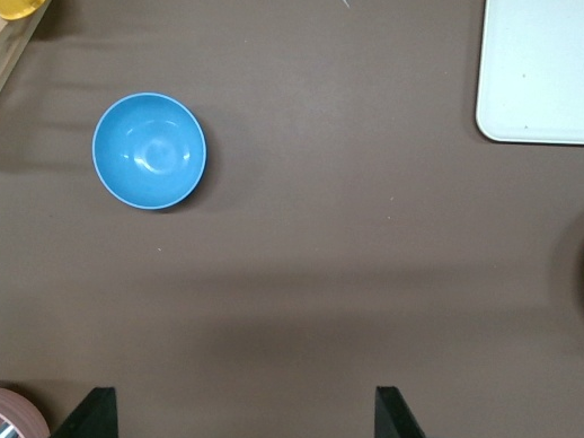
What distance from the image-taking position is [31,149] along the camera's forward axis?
1.811 ft

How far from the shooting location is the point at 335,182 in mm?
562

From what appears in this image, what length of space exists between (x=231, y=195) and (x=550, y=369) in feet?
1.585

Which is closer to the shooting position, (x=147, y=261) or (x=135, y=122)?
(x=135, y=122)

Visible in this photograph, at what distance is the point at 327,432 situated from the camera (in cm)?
59.1

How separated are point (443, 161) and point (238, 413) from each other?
0.431 metres

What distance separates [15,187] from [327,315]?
1.454ft

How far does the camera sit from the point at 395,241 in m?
0.569

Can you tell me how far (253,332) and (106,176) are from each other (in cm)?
27.1

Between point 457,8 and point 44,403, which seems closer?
point 457,8

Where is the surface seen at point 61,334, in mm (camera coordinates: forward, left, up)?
(575, 314, -157)

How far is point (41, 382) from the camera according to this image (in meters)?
0.581

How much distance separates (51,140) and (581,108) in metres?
0.670

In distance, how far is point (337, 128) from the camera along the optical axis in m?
0.555

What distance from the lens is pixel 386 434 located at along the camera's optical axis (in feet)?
0.433

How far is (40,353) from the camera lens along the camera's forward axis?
0.577 meters

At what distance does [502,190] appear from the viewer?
565 mm

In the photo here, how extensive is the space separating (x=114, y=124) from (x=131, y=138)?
0.089 ft

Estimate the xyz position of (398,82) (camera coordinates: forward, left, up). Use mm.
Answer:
(552, -132, 169)

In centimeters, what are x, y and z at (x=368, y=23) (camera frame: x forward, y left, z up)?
(54.5, -9.3, 24.0)

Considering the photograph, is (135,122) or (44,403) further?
(44,403)
